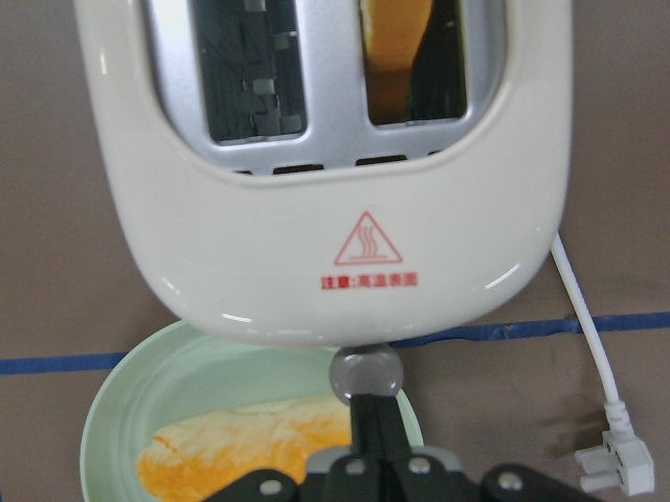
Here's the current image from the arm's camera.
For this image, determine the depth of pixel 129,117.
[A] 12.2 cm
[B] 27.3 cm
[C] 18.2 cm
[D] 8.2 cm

A

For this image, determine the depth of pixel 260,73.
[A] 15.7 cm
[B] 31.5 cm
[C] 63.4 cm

A

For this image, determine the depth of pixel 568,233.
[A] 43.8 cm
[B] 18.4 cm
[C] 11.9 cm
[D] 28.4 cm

D

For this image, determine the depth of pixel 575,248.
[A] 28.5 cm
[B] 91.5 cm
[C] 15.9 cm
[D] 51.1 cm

A

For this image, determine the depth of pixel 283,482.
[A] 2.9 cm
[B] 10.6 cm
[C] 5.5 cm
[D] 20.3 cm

B

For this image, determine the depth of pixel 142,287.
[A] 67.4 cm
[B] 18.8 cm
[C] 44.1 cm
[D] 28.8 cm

D

